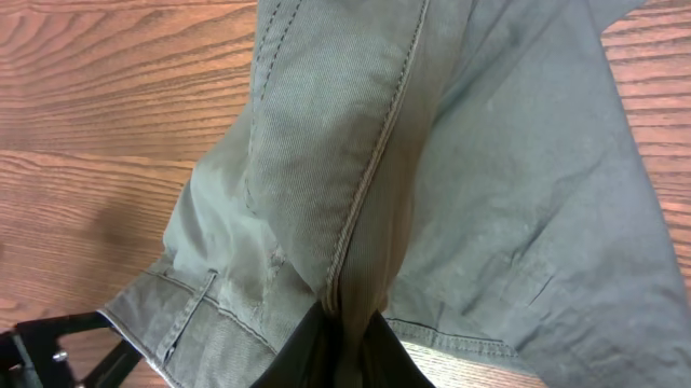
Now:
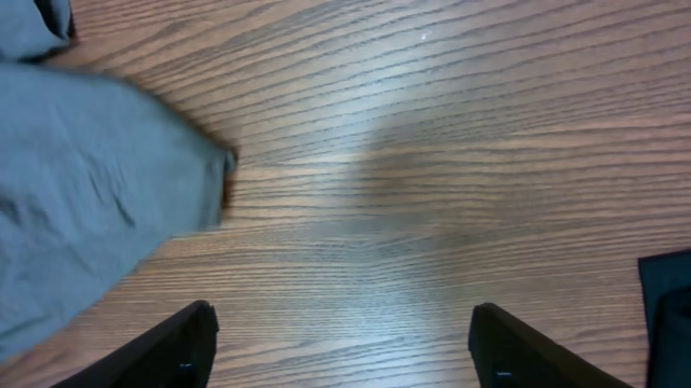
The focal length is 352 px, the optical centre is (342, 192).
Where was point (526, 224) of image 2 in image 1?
out of view
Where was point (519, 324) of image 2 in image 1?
on the gripper
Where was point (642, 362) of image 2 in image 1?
out of view
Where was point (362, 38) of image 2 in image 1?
[624, 55]
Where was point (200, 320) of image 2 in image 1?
on the gripper
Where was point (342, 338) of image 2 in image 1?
out of view
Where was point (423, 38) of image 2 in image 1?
out of view
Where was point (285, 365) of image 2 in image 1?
out of view
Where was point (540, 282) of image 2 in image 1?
out of view
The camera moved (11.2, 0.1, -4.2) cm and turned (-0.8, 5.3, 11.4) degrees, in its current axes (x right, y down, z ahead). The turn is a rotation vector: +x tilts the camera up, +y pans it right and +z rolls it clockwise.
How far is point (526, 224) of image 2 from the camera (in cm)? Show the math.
In image 1: out of view, so can't triangulate
Depth ≈ 27.0 cm
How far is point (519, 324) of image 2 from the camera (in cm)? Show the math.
In image 1: it moves with the camera, so can't triangulate
Depth ≈ 7.6 cm
